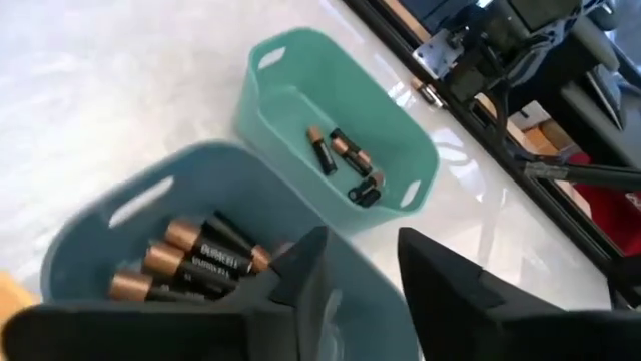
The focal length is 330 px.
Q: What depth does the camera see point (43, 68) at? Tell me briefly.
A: Approximately 193 mm.
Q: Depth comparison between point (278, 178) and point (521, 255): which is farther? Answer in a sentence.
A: The farther one is point (521, 255).
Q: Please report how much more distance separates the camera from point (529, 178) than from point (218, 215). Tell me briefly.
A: Looks like 269 mm.
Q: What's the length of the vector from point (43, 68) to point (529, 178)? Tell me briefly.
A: approx 540 mm
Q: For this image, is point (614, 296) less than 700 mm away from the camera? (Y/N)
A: Y
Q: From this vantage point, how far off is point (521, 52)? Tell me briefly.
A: Estimated at 377 mm.
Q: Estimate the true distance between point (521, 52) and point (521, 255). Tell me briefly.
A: Estimated: 239 mm.
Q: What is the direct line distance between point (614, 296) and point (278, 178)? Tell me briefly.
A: Approximately 553 mm.
